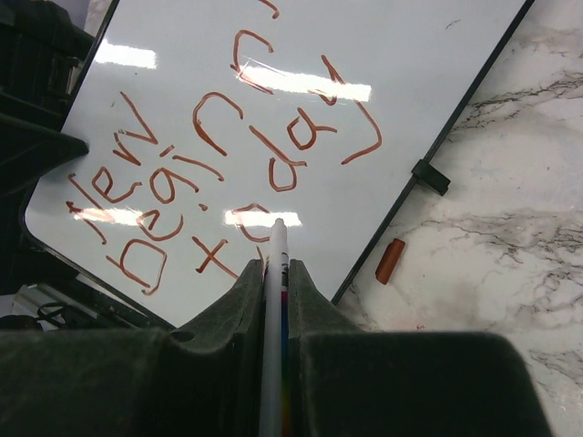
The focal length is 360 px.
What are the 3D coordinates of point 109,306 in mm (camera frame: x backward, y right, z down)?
(-554, -288, 134)

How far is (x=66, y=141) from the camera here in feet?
0.990

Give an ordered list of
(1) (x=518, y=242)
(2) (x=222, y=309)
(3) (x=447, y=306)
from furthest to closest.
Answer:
(3) (x=447, y=306), (1) (x=518, y=242), (2) (x=222, y=309)

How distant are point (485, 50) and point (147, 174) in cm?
29.2

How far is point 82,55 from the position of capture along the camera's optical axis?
0.519m

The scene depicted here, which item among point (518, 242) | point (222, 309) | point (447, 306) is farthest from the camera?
point (447, 306)

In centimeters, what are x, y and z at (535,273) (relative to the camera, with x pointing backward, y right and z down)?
(-26.9, 18.3, 4.0)

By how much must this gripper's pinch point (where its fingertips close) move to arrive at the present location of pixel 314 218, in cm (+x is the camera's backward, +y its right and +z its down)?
(-15.6, 2.4, -2.1)

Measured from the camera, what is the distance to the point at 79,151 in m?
0.316

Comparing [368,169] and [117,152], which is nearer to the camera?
[368,169]

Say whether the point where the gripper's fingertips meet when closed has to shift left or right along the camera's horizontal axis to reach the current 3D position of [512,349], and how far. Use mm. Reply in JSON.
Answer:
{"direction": "right", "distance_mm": 27}

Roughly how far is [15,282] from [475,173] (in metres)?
0.593

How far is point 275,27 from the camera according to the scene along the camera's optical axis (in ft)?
0.933

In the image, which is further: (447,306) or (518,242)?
(447,306)

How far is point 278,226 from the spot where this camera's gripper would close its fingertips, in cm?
3.8

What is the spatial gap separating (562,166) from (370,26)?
7.03 inches

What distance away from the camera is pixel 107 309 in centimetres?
55.5

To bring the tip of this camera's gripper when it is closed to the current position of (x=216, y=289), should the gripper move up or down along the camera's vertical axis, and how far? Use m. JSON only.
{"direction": "down", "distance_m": 0.043}

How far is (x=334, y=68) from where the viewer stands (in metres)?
0.278

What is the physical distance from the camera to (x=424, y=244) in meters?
0.313

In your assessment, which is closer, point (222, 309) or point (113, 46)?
point (222, 309)

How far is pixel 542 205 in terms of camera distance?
270 millimetres

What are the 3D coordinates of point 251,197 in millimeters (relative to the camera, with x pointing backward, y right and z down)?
(-305, -36, -20)

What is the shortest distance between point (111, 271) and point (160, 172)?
0.106 meters

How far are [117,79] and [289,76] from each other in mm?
152

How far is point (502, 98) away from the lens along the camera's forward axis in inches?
11.46

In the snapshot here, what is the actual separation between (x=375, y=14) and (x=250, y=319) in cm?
26.1
